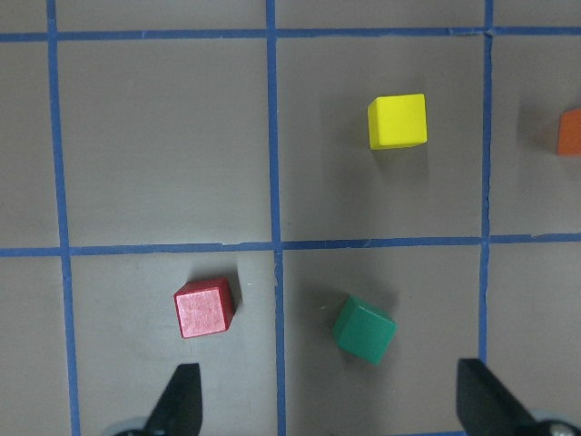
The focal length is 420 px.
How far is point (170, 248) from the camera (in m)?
0.479
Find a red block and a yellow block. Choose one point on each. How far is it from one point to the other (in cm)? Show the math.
Red block: pixel (204, 306), depth ~ 43.9 cm
Yellow block: pixel (398, 126), depth ~ 42.5 cm
Offset in the image plane ~ 27.1 cm
Depth offset = 43.9 - 42.5 = 1.4 cm
Straight-line distance = sqrt(offset in the image plane**2 + depth offset**2) = sqrt(27.1**2 + 1.4**2) = 27.1 cm
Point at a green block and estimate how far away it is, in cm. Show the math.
Position in the image: (364, 331)
Opposite edges: (338, 317), (389, 343)
Size in pixels = sqrt((389 - 338)**2 + (343 - 317)**2) = 57 px
Real size ~ 6.0 cm
Depth = focal length * real size / size in pixels = 420 * 6.0 / 57 = 44.2 cm
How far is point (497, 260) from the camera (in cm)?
49.4
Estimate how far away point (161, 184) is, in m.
0.471
